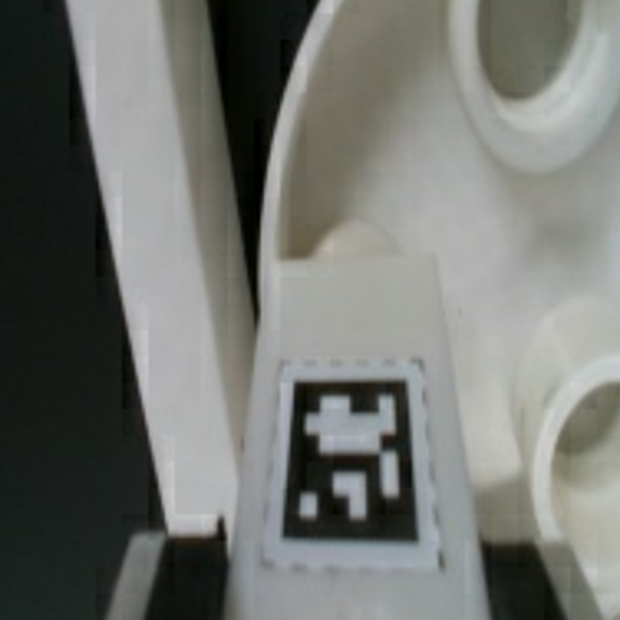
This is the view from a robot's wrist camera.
Q: Can you tell how far point (545, 41) is from the camera?
[1] 9 centimeters
[2] 13 centimeters
A: 2
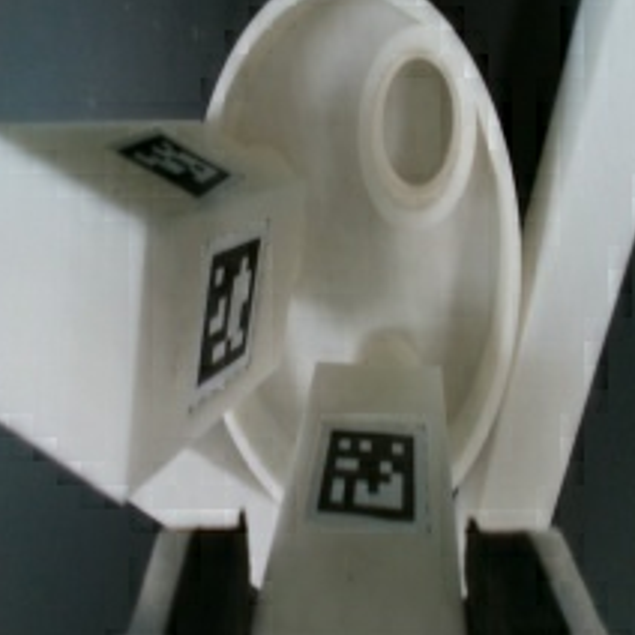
Q: Can you tell how far point (594, 16) is from the camera?
[1] 8 centimeters
[2] 13 centimeters
A: 2
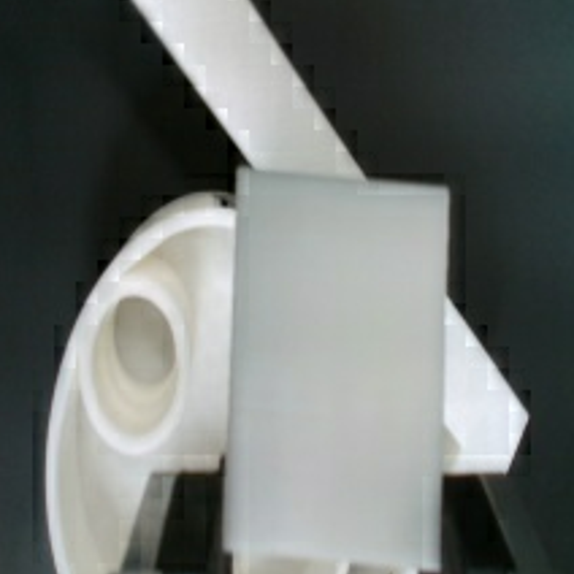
Q: Can you tell how far point (50, 209) is from the camera?
[1] 15 centimeters
[2] 8 centimeters
A: 1
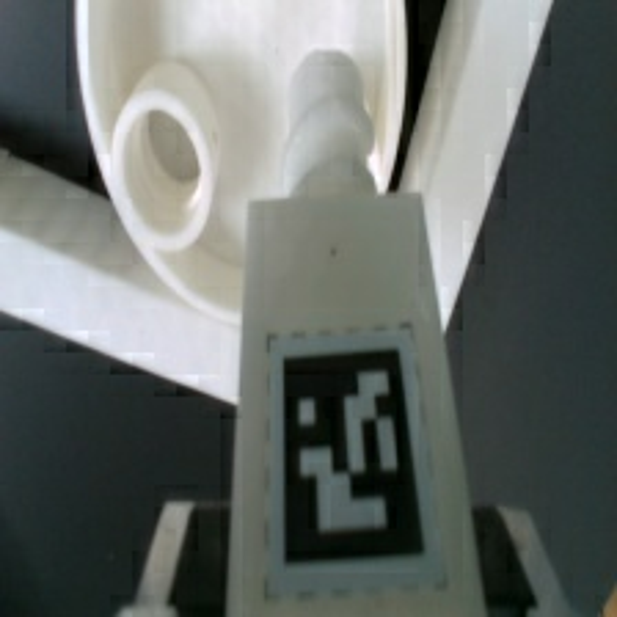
Q: Can you tell how far point (505, 431) is from the camera?
[1] 12 centimeters
[2] 22 centimeters
A: 2
